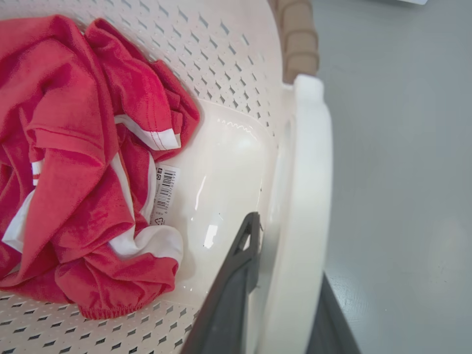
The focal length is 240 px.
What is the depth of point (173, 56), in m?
0.156
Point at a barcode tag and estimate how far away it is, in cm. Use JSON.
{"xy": [167, 172], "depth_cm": 20.9}
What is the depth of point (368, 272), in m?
0.198
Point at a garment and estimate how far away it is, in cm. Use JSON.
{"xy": [73, 112], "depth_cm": 14.2}
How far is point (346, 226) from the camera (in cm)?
20.1
